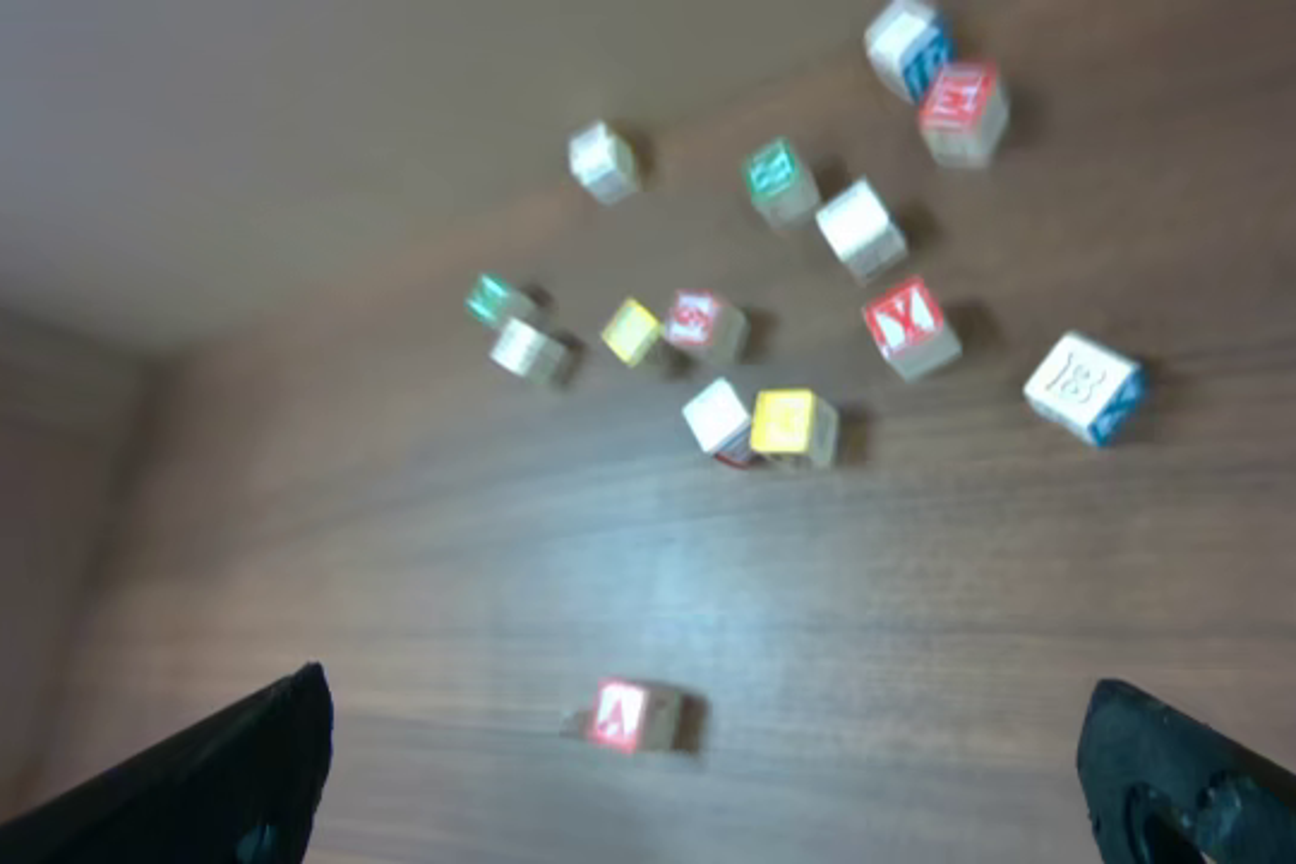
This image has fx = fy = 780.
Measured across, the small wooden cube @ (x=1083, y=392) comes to 4.0 cm.
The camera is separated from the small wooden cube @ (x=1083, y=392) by 30.5 cm.
